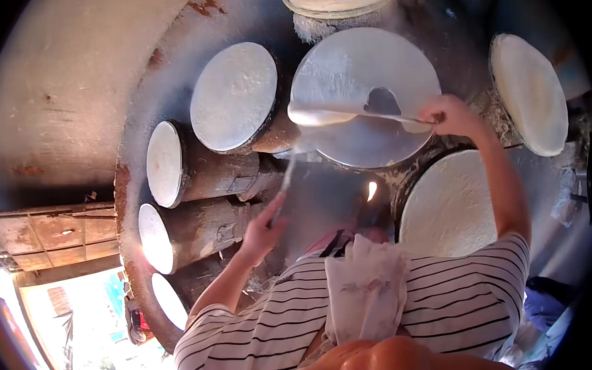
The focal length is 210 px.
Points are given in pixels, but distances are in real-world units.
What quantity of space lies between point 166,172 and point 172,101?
16.88 inches

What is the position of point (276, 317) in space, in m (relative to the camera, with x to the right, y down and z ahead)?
(-0.022, 0.159, 0.209)

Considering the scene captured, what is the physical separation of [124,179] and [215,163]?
1.928ft

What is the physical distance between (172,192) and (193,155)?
0.174 meters

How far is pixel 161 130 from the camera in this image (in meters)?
0.735

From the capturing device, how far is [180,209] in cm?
86.5

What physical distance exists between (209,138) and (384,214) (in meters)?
1.087

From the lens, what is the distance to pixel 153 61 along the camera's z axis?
2.061 ft

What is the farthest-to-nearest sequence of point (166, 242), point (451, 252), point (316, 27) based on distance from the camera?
1. point (166, 242)
2. point (316, 27)
3. point (451, 252)

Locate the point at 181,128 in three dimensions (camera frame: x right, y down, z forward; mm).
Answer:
(-466, -230, 728)

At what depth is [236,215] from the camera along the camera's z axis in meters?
1.219

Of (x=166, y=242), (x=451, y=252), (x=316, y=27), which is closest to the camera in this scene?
(x=451, y=252)

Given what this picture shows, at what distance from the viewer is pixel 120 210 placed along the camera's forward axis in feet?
2.787

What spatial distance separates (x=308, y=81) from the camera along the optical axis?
0.482 m

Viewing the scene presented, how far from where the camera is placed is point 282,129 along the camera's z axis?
2.182 feet

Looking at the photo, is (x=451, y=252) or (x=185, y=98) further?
(x=185, y=98)

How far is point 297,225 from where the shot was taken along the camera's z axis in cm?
146.5

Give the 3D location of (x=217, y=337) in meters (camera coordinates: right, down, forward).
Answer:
(-0.088, 0.177, 0.176)

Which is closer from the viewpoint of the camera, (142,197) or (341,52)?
(341,52)

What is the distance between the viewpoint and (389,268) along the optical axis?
0.756ft

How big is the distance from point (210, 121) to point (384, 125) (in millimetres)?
527

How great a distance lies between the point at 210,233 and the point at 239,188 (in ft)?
0.964

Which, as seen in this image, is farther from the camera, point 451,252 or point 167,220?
point 167,220
